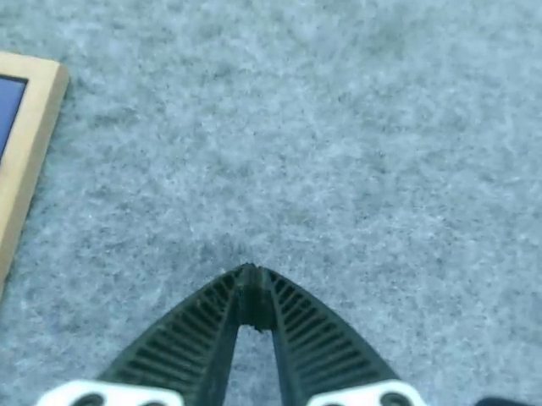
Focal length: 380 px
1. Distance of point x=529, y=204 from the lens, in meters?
Relative to the camera, point x=529, y=204 sits at a depth of 0.146 meters.
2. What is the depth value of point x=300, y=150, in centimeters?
From the lens, point x=300, y=150 is about 15.0 centimeters away.
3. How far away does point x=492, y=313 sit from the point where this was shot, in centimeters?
The distance from the camera to point x=492, y=313 is 13.9 centimeters.
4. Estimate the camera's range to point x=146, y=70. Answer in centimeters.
The estimated depth of point x=146, y=70 from the camera is 15.6 centimeters.
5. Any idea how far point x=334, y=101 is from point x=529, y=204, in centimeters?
The actual distance between point x=334, y=101 and point x=529, y=204 is close to 8.5 centimeters.
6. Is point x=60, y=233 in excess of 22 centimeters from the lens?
Nope
